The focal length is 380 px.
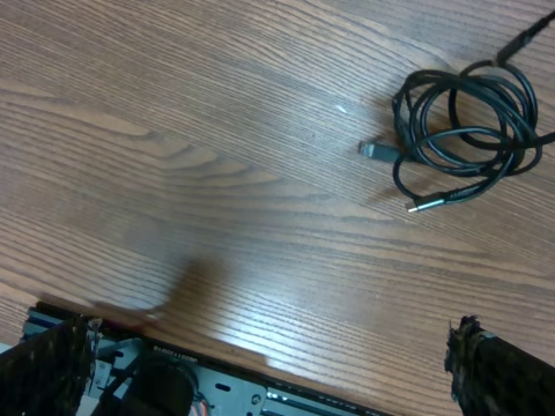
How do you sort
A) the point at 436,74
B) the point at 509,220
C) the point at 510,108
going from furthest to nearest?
the point at 509,220 → the point at 436,74 → the point at 510,108

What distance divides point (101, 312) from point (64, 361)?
33.9 centimetres

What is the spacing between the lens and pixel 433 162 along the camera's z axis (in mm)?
352

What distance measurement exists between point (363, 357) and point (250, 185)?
0.22 meters

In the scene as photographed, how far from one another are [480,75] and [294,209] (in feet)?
0.71

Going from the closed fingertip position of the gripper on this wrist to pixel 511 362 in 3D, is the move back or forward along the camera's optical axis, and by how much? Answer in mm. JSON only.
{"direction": "back", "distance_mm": 21}

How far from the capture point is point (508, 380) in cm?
7.6

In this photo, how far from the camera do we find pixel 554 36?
1.147ft

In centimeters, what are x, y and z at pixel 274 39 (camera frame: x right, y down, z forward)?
(-0.3, -15.5, 34.6)

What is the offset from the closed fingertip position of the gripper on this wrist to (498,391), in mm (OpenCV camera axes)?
(48, 5, -16)

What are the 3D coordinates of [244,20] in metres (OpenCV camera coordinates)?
(-0.030, -0.172, 0.343)

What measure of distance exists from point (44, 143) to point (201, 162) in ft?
0.50

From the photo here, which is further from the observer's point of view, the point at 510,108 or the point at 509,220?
the point at 509,220

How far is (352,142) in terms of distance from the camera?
36.3 centimetres

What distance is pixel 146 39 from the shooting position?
13.54 inches

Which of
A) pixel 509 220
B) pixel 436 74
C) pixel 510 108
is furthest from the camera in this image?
pixel 509 220

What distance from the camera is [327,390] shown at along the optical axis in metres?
0.41

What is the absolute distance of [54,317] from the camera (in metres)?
0.37

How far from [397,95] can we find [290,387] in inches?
12.44

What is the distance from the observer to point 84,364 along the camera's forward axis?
0.310ft

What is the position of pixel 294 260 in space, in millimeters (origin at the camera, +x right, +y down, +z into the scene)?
(17, 53, 381)

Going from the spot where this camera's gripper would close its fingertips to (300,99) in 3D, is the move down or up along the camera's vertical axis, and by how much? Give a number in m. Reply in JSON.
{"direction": "up", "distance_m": 0.136}

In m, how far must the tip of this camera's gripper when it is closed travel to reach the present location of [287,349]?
0.32

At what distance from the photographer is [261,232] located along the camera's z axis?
37.6 centimetres

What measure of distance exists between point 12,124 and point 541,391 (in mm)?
430
